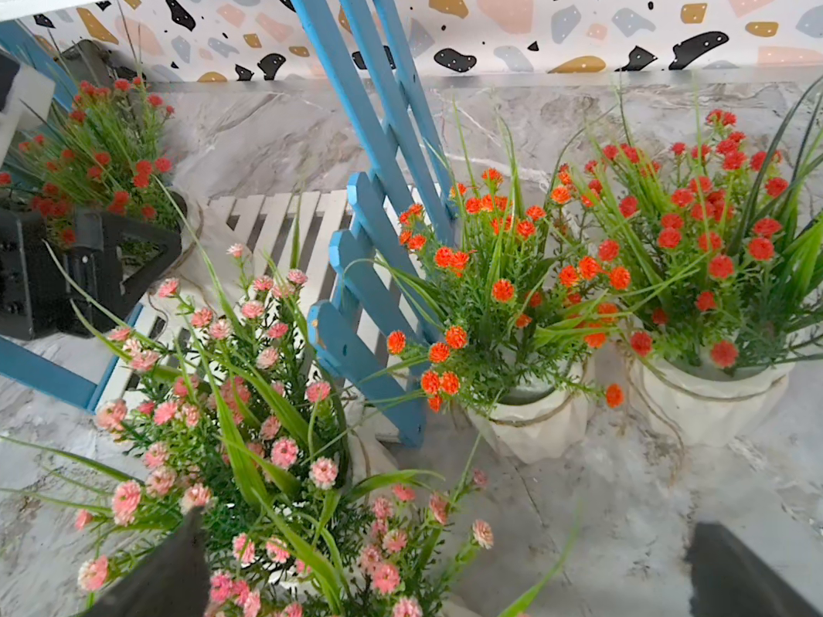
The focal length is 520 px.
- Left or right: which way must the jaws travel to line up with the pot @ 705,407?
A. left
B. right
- B
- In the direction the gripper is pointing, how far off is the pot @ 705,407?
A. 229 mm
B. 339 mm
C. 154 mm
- C
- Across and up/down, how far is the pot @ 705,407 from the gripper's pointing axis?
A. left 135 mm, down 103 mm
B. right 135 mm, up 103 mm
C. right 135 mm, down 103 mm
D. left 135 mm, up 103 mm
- C
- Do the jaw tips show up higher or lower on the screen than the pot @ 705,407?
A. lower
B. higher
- A
